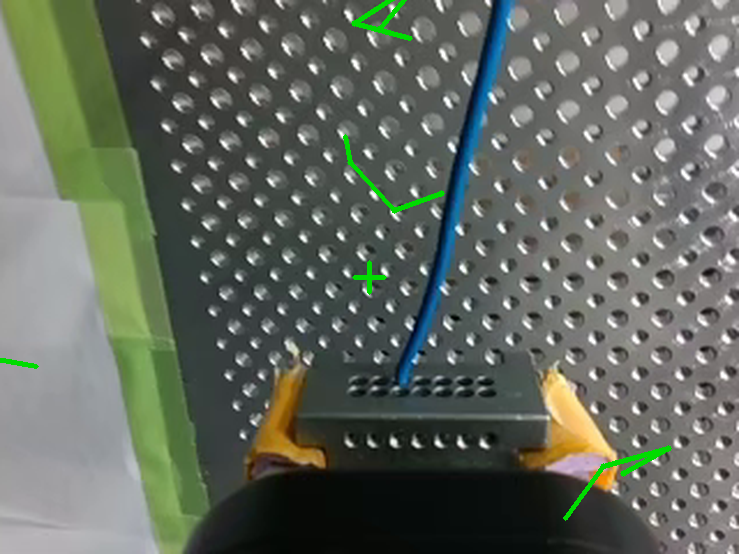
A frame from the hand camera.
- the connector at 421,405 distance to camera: 0.112 metres
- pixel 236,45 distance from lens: 0.326 metres
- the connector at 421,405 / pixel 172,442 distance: 0.349 metres
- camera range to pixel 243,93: 0.333 metres
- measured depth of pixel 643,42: 0.282 metres
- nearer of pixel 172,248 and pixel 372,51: pixel 372,51
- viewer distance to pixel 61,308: 0.413 metres
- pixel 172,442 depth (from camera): 0.427 metres
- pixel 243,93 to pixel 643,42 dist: 0.178 metres
